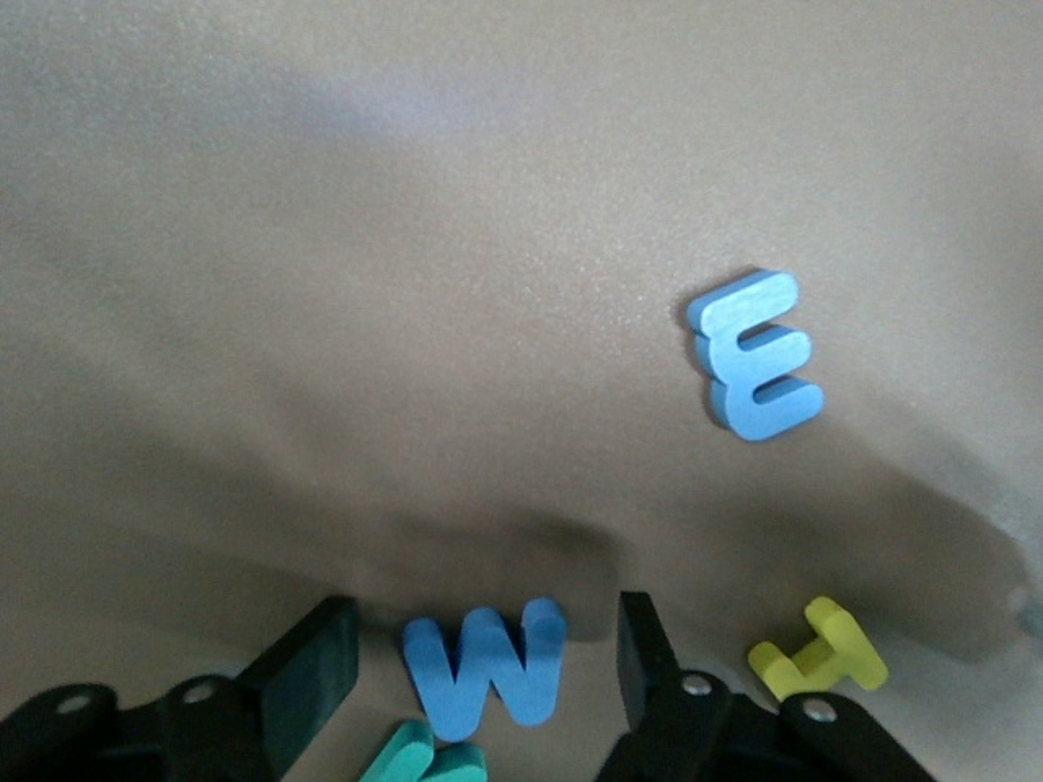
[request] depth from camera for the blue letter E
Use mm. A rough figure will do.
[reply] Roughly 151 millimeters.
